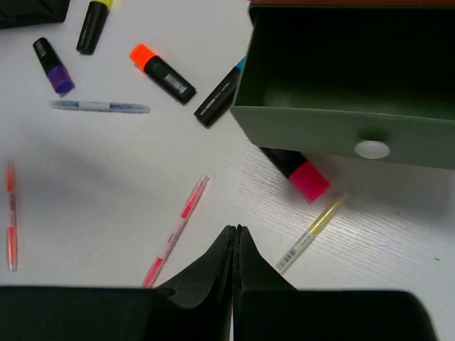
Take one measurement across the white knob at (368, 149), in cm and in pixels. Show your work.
Physical span: about 2.1 cm
Edges: (355, 149), (389, 149)
Span in pixels = 389 - 355 = 34 px
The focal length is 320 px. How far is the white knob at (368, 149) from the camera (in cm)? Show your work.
Depth = focal length * physical span / span in pixels = 320 * 2.1 / 34 = 19.8 cm
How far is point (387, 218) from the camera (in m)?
0.302
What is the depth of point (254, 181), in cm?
34.2
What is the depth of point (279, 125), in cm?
21.3
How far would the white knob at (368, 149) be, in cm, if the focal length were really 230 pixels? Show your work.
Depth = focal length * physical span / span in pixels = 230 * 2.1 / 34 = 14.2 cm
